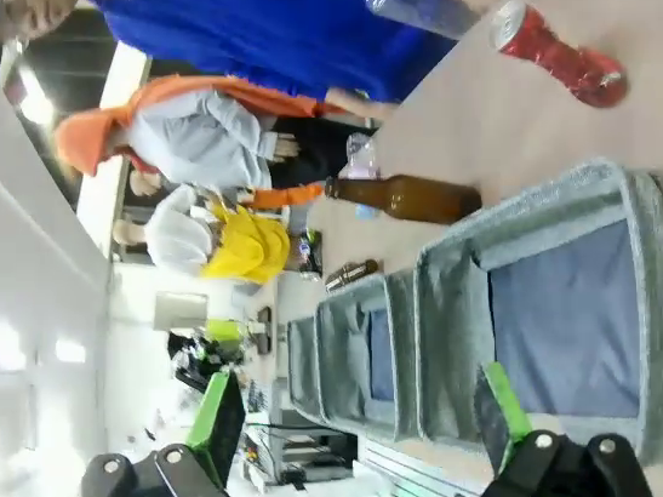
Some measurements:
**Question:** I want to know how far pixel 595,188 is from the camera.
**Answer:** Approximately 0.29 metres

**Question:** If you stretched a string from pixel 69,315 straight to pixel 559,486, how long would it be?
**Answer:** Approximately 4.58 metres

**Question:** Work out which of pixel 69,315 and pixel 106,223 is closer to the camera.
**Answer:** Pixel 69,315

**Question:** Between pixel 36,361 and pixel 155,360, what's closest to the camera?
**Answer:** Pixel 36,361

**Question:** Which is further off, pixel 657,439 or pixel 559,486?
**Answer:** Pixel 657,439

